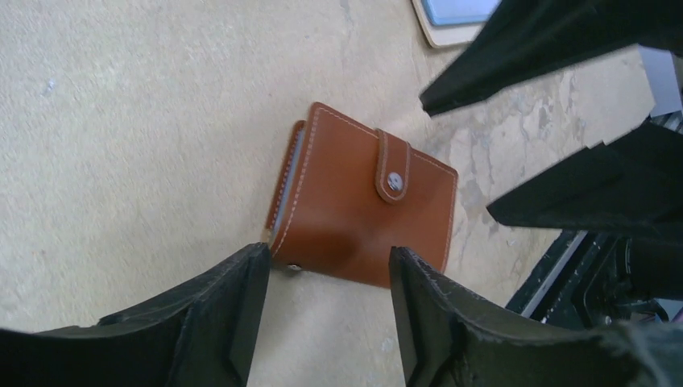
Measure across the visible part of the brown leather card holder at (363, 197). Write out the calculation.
True size ≈ 7.8 cm
Opposite edges: (346, 278), (386, 133)
Size in the image = √((386 - 346)² + (278 - 133)²) = 150 px
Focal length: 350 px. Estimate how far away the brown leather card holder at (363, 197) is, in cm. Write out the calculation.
Distance = focal length × true size / size in the image = 350 × 7.8 / 150 = 18.2 cm
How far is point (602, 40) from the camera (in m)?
0.087
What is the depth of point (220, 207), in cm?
15.6
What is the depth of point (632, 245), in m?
0.331
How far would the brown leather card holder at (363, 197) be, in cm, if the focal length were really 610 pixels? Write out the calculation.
Distance = focal length × true size / size in the image = 610 × 7.8 / 150 = 31.7 cm
